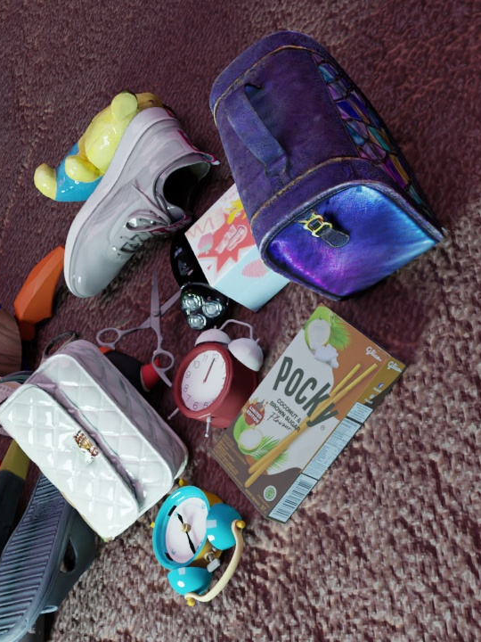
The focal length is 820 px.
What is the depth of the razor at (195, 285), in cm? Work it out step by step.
Edge pixels: (171, 240), (226, 318)
True span parallel to the image plane ≈ 10.9 cm
Apparent span = √((226 − 171)² + (318 − 240)²) = 95 px
Depth = focal length × true span ÷ apparent span = 820 × 10.9 ÷ 95 = 94.1 cm
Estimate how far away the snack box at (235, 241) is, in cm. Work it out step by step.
Edge pixels: (208, 209), (263, 306)
True span parallel to the image plane ≈ 11.9 cm
Apparent span = √((263 − 208)² + (306 − 209)²) = 112 px
Depth = focal length × true span ÷ apparent span = 820 × 11.9 ÷ 112 = 87.1 cm
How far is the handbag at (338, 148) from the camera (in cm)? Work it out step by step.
Edge pixels: (248, 47), (377, 282)
True span parallel to the image plane ≈ 24.6 cm
Apparent span = √((377 − 248)² + (282 − 47)²) = 268 px
Depth = focal length × true span ÷ apparent span = 820 × 24.6 ÷ 268 = 75.3 cm
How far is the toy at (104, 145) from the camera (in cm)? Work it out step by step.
Edge pixels: (45, 196), (156, 96)
True span parallel to the image plane ≈ 20.4 cm
Apparent span = √((156 − 45)² + (196 − 96)²) = 149 px
Depth = focal length × true span ÷ apparent span = 820 × 20.4 ÷ 149 = 112.3 cm
